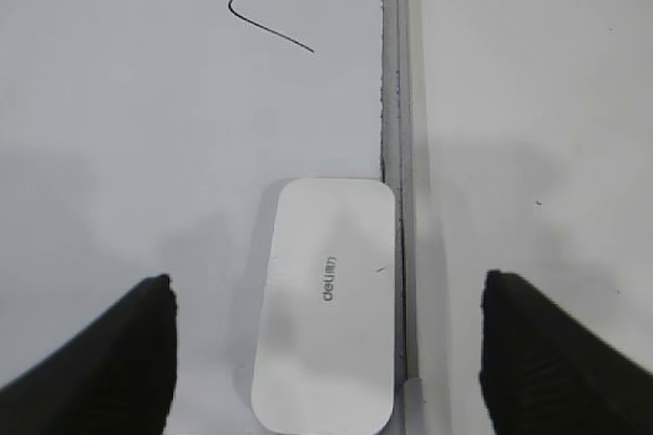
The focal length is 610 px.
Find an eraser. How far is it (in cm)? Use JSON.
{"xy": [325, 310], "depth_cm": 27.9}
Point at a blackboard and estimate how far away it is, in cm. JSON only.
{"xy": [391, 96], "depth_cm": 40.0}
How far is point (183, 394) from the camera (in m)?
0.292
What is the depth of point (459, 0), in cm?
45.9
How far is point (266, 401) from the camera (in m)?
0.260
